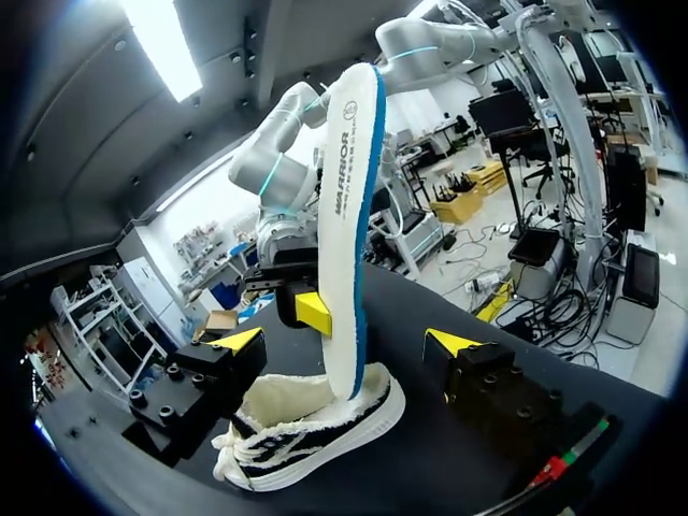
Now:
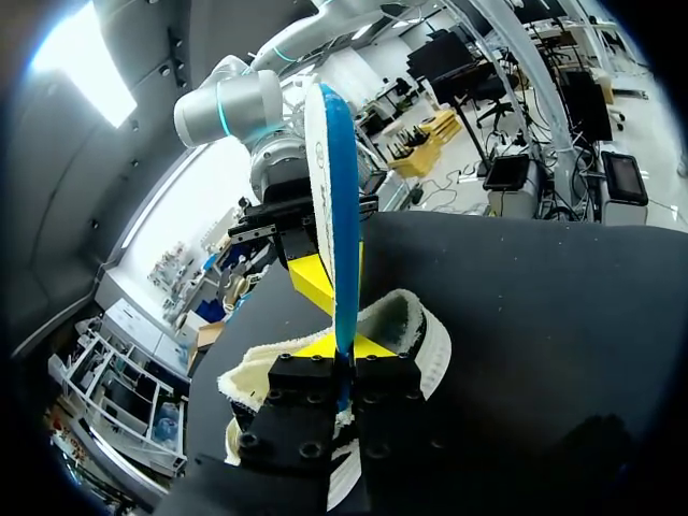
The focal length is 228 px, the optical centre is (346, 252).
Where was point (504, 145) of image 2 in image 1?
[540, 216]
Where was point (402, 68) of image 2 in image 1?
[464, 106]
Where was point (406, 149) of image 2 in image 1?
[450, 194]
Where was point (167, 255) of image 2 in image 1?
[198, 230]
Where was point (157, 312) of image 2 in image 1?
[173, 279]
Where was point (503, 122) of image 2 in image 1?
[548, 185]
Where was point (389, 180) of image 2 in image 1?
[427, 221]
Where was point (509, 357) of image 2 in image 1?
[433, 431]
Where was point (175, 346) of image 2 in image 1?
[181, 316]
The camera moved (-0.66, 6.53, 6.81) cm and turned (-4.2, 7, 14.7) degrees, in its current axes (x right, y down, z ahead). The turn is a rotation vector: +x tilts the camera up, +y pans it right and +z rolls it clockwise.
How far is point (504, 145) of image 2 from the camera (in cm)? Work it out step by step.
Match in image 1: (540, 216)
Lens distortion: too large to triangulate
Estimated depth: about 86.9 cm
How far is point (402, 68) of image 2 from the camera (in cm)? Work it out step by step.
Match in image 1: (464, 106)
Lens distortion: too large to triangulate
Estimated depth: about 465.3 cm
